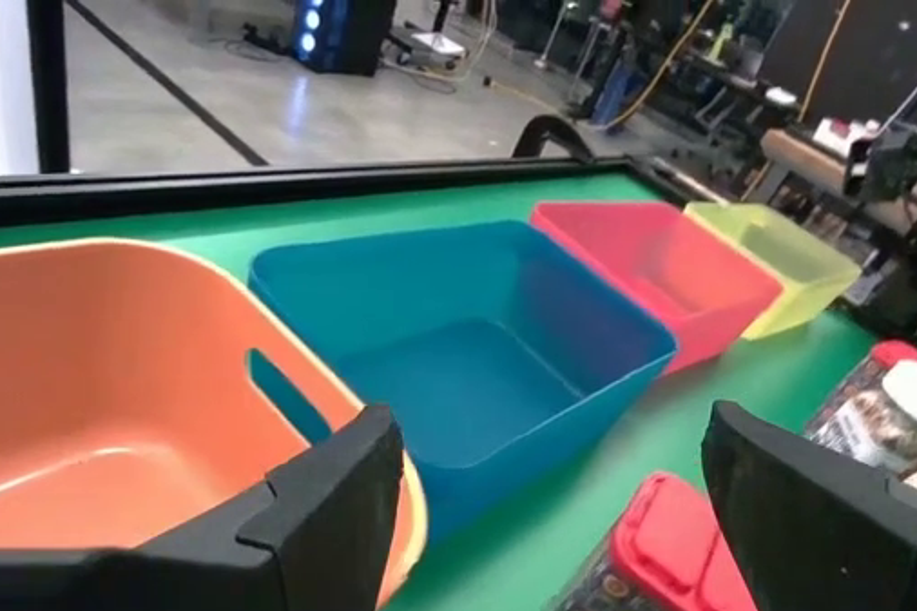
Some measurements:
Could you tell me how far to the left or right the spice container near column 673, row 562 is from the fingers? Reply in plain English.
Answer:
Roughly 1.6 inches to the right.
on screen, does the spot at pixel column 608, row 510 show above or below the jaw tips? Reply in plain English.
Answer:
In the photo, the spot at pixel column 608, row 510 is below the jaw tips.
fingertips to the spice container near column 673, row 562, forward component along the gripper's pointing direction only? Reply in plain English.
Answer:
Around 1.6 inches forward.
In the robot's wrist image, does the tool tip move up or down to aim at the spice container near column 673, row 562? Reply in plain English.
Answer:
The answer is down.
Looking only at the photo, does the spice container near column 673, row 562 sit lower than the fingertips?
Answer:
Yes.
